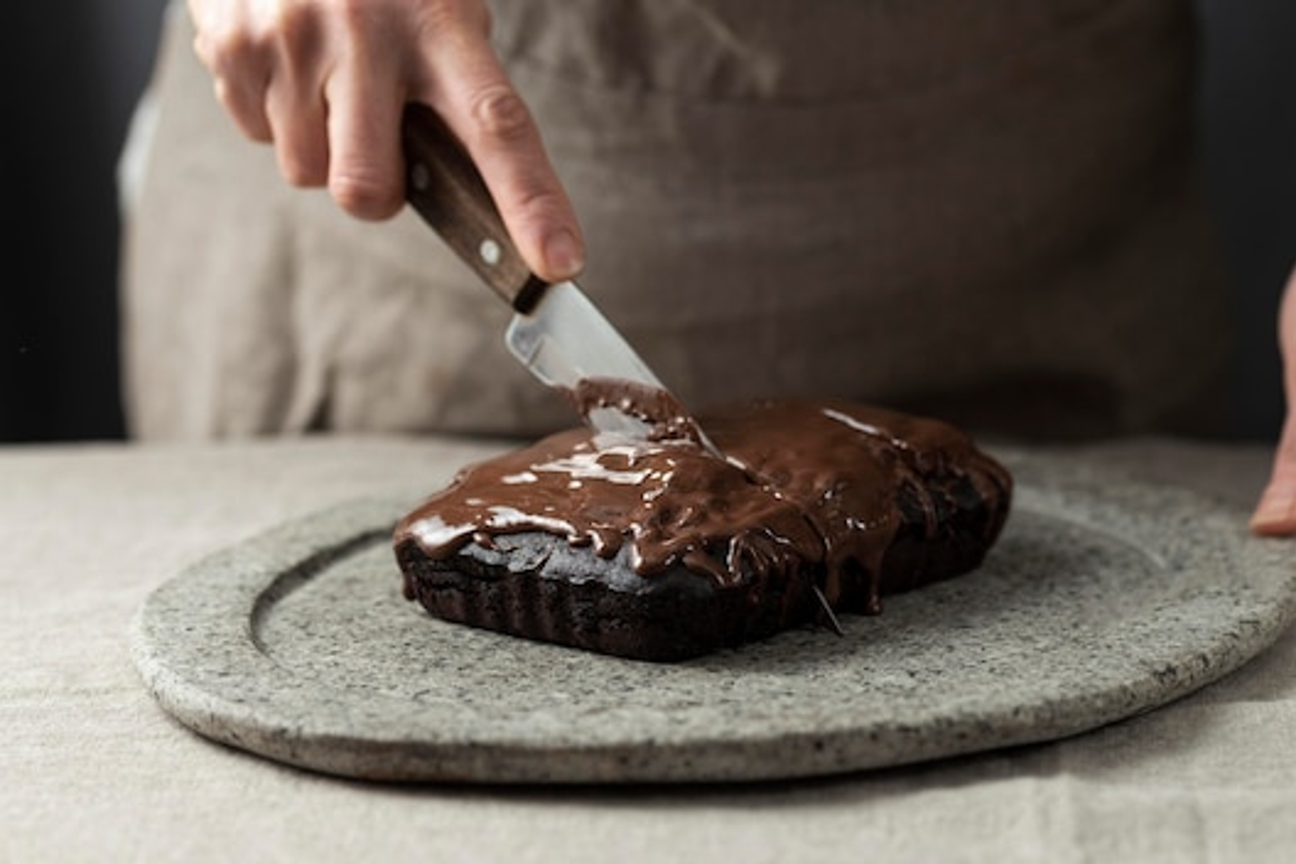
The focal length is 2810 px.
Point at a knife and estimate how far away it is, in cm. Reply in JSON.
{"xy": [533, 300], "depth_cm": 87.3}
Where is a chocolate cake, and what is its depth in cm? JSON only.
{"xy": [705, 528], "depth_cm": 80.3}
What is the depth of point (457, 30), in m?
0.88
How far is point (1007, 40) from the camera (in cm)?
110.3
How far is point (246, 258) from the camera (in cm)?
122.0
